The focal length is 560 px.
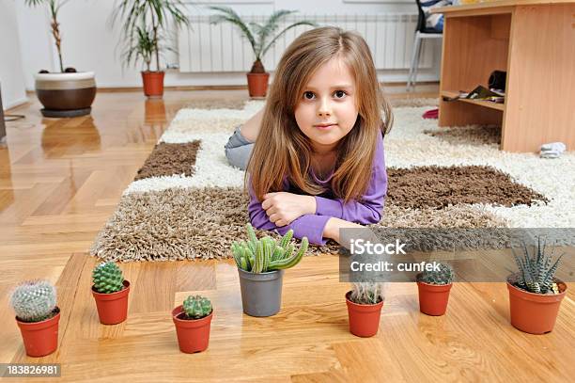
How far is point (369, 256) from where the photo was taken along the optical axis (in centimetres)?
105

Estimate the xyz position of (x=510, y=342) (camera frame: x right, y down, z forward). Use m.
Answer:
(0.35, 0.24, 0.88)

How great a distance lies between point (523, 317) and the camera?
0.90m

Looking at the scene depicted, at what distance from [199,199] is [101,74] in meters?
3.51

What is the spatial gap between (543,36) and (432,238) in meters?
1.23

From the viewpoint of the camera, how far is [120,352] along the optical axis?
2.84ft

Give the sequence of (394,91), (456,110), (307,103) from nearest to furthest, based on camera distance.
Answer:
(307,103) < (456,110) < (394,91)

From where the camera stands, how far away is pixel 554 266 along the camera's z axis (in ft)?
2.88

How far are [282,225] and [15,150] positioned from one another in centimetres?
167

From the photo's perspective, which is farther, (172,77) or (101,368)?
(172,77)

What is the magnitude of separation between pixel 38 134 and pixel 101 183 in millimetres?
1178

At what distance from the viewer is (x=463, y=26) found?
2594 millimetres

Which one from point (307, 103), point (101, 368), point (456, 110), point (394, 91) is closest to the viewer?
point (101, 368)

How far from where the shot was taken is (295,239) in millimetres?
1261

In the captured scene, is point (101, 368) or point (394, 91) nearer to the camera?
point (101, 368)

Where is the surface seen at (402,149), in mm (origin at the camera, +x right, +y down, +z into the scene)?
(456, -167, 2209)

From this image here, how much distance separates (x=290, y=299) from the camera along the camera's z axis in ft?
3.40

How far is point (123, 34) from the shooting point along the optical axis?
4.53m

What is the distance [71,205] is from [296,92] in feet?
2.73

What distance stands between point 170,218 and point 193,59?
3.49 meters

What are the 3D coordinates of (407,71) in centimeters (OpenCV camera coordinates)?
(106, -106, 492)

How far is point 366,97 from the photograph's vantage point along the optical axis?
46.3 inches

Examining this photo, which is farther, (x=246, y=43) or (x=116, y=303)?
(x=246, y=43)
